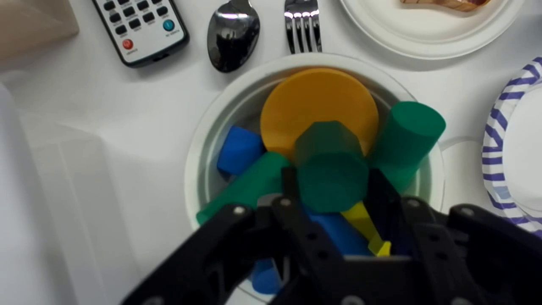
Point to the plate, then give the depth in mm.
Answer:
(427,36), 233 mm

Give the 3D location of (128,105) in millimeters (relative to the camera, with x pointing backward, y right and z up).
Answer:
(-236, -109, 36)

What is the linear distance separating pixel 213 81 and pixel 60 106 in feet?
0.384

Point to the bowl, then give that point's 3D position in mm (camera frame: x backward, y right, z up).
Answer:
(195, 156), at (-178, -44, -2)

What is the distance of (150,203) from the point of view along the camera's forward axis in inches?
9.49

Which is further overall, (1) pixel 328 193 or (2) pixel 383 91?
(2) pixel 383 91

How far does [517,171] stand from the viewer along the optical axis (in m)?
0.241

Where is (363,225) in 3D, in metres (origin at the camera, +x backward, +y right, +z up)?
(-0.176, 0.051, -0.041)

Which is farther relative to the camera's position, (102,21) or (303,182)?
(102,21)

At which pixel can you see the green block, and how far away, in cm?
[332, 169], 15.5 cm

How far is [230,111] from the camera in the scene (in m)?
0.184

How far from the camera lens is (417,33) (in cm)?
23.3

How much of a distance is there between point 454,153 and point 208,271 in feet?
0.724

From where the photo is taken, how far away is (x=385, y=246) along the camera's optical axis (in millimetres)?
159

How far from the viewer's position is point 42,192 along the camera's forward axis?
0.434 ft

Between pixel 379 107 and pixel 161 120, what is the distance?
15.7cm

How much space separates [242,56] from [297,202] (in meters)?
0.128

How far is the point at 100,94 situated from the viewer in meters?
0.235

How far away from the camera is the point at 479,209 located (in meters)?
0.120
